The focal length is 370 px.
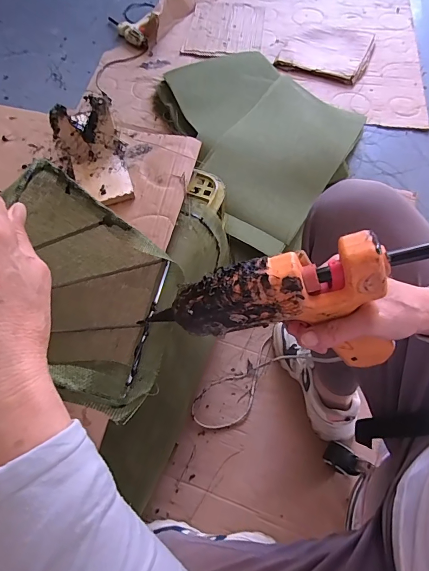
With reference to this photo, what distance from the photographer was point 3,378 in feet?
0.568

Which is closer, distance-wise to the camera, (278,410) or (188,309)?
(188,309)

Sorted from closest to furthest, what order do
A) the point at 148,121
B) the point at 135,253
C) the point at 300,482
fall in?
the point at 135,253
the point at 300,482
the point at 148,121

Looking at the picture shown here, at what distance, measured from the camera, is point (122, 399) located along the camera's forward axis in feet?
0.924

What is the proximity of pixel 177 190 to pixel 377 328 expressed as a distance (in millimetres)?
383

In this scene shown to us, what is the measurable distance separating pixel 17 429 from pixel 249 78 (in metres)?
1.128

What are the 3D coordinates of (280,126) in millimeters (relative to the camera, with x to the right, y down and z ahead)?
(173, -419, 960)

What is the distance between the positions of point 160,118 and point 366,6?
94.9 centimetres

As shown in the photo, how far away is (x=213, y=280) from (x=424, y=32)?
60.40 inches

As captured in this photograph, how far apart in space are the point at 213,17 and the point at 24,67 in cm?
69.7

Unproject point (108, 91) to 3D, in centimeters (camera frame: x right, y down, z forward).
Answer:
(-34.3, -63.0, 118.5)

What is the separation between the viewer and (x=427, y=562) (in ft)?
1.011

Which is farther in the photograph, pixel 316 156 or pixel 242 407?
pixel 316 156

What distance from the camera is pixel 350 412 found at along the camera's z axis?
631 mm

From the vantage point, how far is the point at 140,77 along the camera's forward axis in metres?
1.222

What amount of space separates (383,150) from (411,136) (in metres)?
0.112

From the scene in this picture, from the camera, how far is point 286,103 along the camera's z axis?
3.366ft

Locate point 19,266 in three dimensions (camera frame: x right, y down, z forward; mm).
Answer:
(-104, -10, 195)

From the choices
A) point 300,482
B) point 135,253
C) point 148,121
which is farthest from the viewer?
point 148,121

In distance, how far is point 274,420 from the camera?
731 millimetres

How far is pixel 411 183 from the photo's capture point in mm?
989

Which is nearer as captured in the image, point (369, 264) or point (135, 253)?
point (369, 264)

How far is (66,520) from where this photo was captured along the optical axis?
6.44 inches
